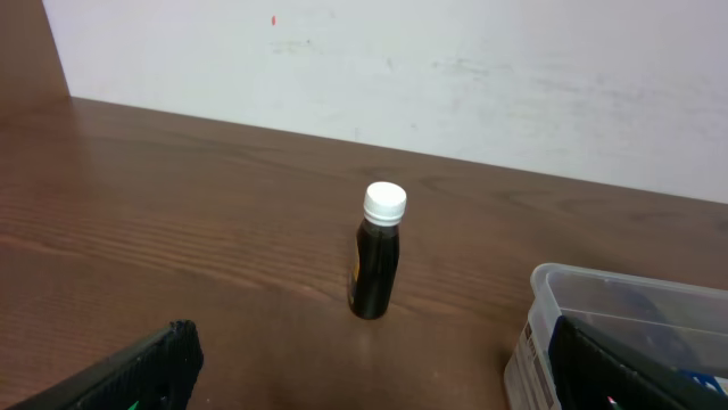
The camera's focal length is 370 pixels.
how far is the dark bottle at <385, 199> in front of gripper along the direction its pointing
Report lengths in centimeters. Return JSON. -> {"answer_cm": 16}
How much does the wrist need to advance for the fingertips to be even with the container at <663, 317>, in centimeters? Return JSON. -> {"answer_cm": 12}
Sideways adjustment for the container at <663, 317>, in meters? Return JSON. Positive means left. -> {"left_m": -0.20}
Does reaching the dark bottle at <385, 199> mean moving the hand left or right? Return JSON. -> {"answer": "right"}
